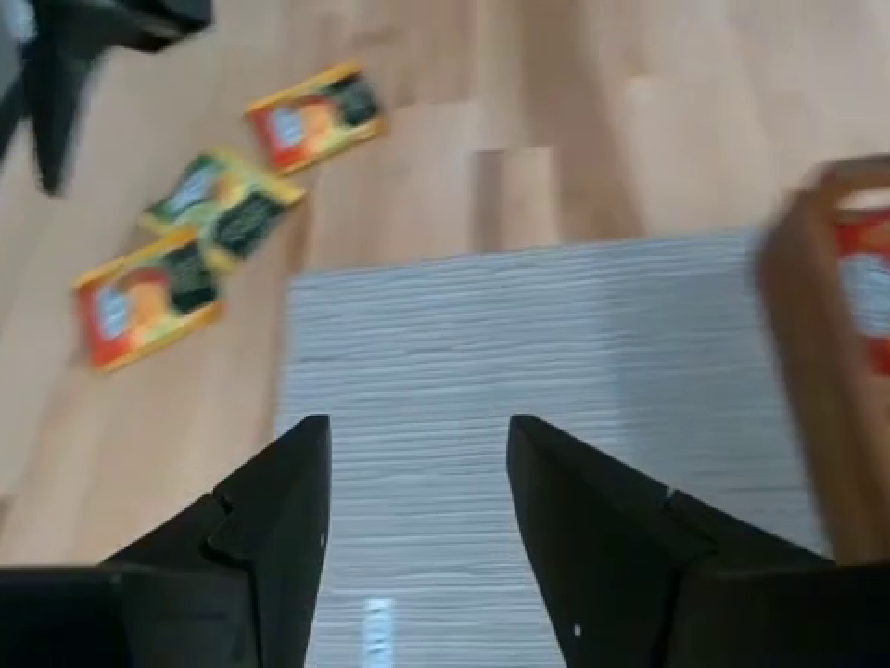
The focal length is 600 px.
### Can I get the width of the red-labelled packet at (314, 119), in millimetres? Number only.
76

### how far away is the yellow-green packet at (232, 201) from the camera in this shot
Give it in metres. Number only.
0.350

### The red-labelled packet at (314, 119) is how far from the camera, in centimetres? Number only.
37.0

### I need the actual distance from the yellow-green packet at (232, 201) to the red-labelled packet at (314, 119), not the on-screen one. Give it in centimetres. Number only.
7.4

